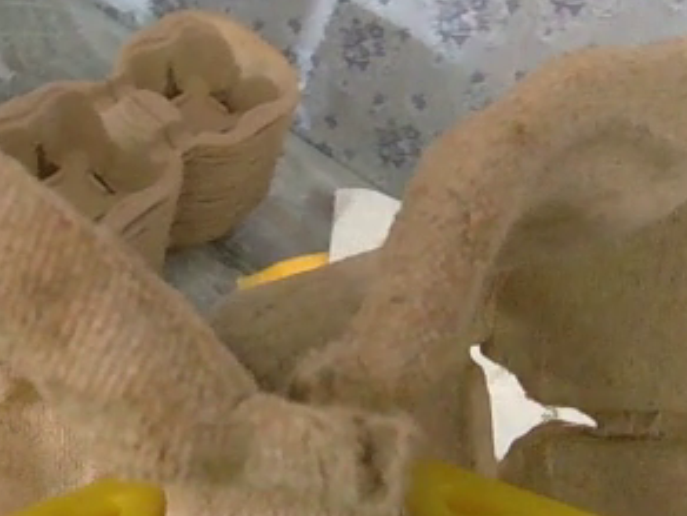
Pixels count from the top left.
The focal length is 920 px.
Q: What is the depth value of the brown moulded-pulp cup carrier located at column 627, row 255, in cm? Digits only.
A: 12.1
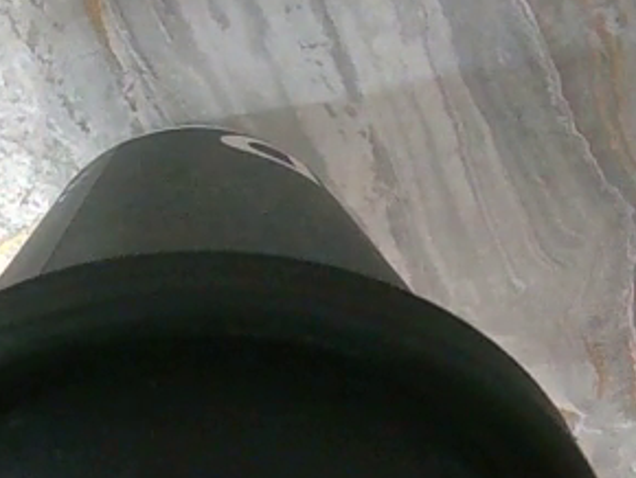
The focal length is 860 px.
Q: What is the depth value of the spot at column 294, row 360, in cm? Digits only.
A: 7.5
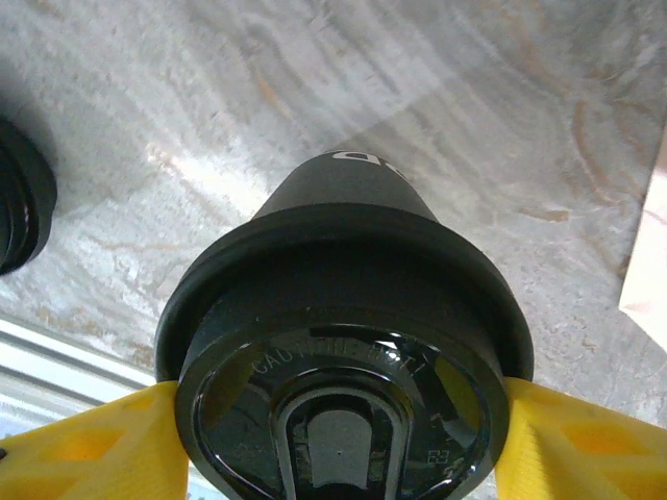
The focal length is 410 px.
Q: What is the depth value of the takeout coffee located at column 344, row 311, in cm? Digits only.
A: 6.8
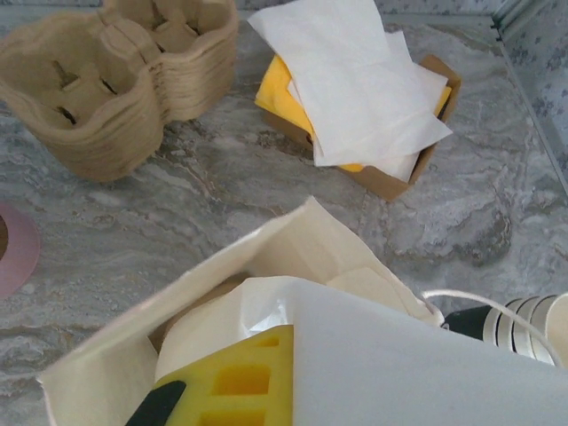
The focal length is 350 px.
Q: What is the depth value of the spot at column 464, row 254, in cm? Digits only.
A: 47.6
